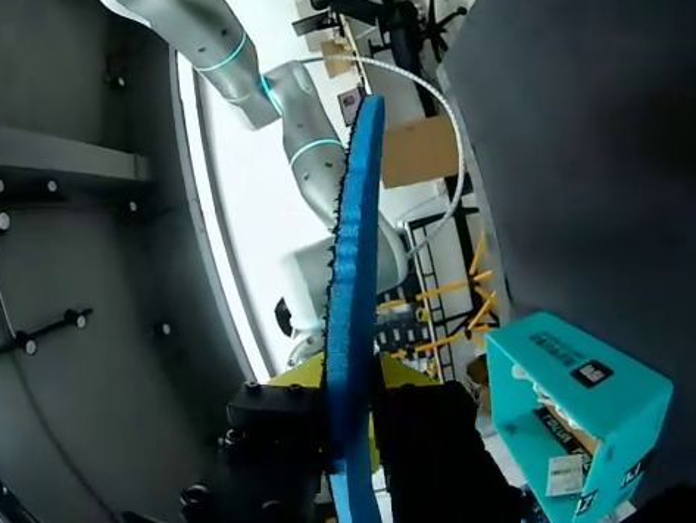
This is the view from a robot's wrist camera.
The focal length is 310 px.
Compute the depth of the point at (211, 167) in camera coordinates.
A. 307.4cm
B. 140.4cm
A
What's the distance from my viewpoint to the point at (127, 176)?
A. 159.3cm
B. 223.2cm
B
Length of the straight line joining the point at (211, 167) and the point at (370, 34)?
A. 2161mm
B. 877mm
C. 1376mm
A
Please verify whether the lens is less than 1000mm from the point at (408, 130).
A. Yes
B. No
B
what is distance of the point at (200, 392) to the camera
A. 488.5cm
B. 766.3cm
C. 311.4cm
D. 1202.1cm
C
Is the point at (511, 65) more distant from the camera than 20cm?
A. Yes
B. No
A
